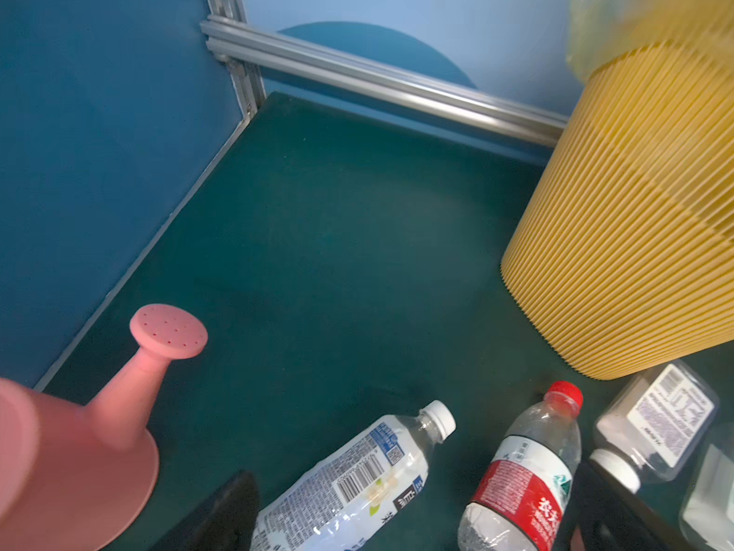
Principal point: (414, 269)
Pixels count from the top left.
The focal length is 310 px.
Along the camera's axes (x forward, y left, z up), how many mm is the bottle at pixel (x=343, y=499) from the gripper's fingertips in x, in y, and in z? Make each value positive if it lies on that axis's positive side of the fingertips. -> 123, 45, -78
